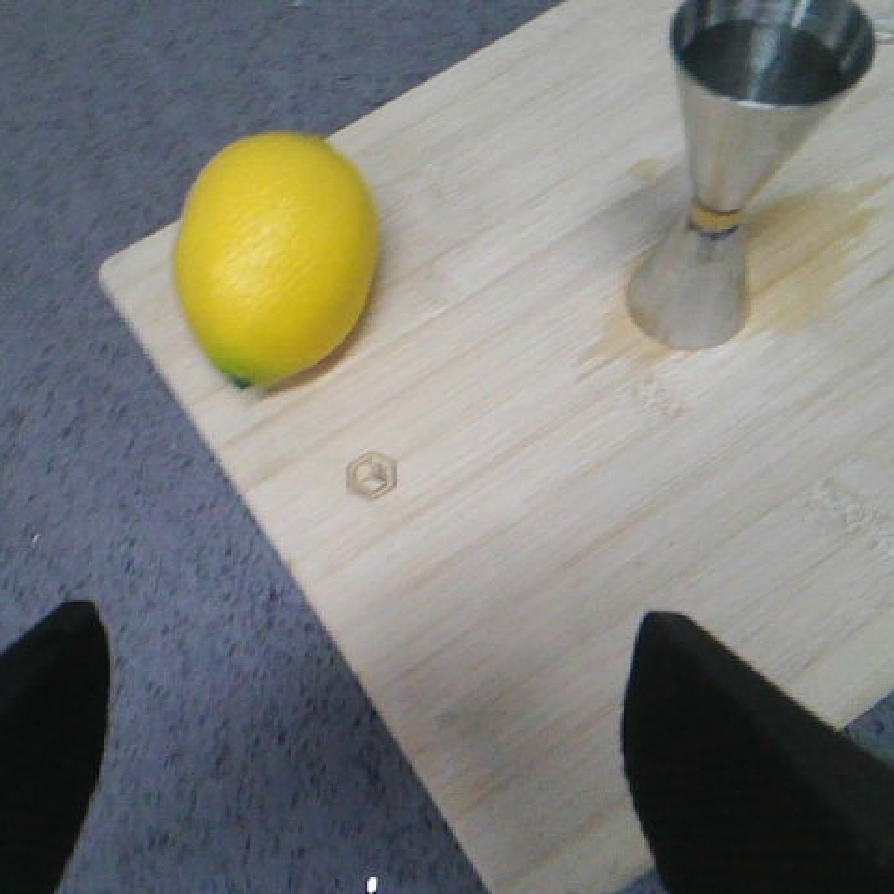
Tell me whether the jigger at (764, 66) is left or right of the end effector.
right
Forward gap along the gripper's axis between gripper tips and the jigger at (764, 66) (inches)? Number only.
6.2
